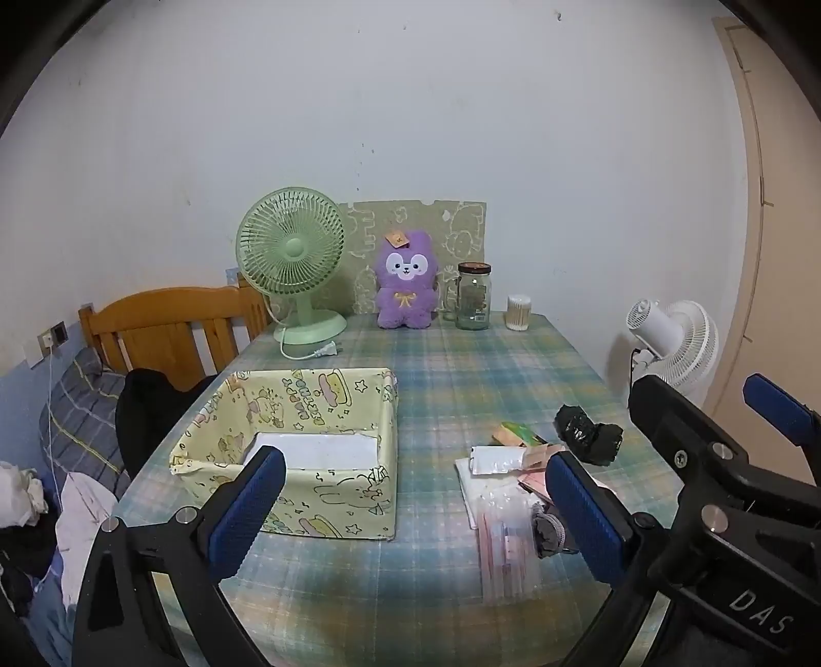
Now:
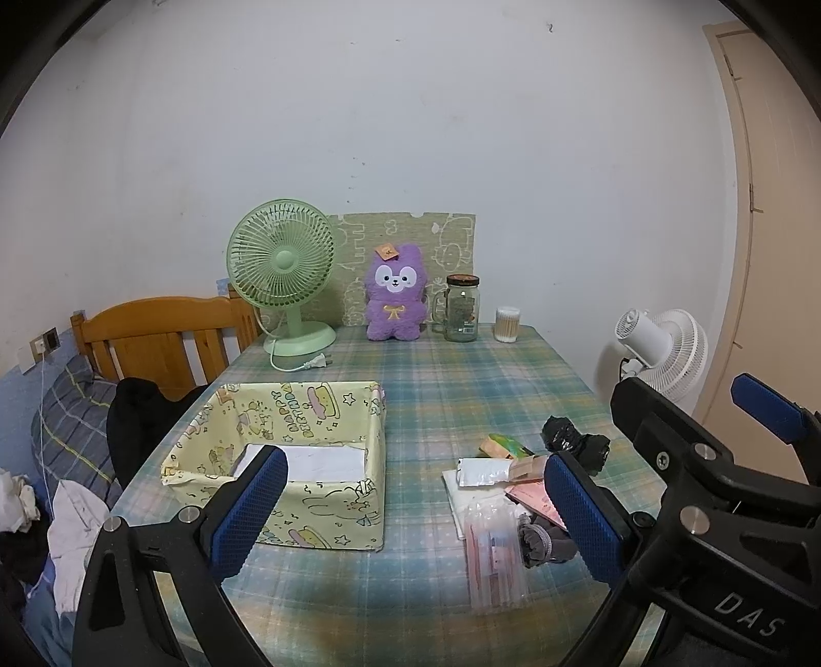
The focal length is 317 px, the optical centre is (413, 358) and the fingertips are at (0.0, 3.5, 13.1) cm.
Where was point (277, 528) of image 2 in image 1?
[287, 517]
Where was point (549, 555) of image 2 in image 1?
[562, 546]
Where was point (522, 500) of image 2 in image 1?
[535, 489]
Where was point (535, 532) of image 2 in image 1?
[548, 522]
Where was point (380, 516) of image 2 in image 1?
[393, 505]
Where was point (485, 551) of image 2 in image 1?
[498, 541]
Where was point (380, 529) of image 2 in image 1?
[392, 518]
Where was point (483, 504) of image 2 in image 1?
[496, 492]
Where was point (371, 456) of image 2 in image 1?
[384, 444]
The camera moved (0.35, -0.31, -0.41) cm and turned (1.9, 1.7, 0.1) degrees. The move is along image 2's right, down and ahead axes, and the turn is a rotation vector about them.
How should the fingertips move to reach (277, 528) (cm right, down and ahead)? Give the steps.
Same point in image 1: (287, 517)
Lens distortion: too large to triangulate
Depth ~ 23.0 cm
Right of the camera ~ -12.0 cm
Down from the camera ~ 14.9 cm
Offset = (right, down, depth) - fingertips = (-12.0, 14.9, 23.0) - (0.0, 3.5, 13.1) = (-12.0, 11.4, 9.9) cm
Between the fingers? no
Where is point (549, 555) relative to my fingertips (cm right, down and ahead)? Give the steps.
Same point in image 1: (562, 546)
Lens distortion: too large to triangulate
Depth ~ 21.4 cm
Right of the camera ~ 11.7 cm
Down from the camera ~ 16.9 cm
Offset = (right, down, depth) - fingertips = (11.7, 16.9, 21.4) - (0.0, 3.5, 13.1) = (11.7, 13.4, 8.3) cm
Between the fingers? no
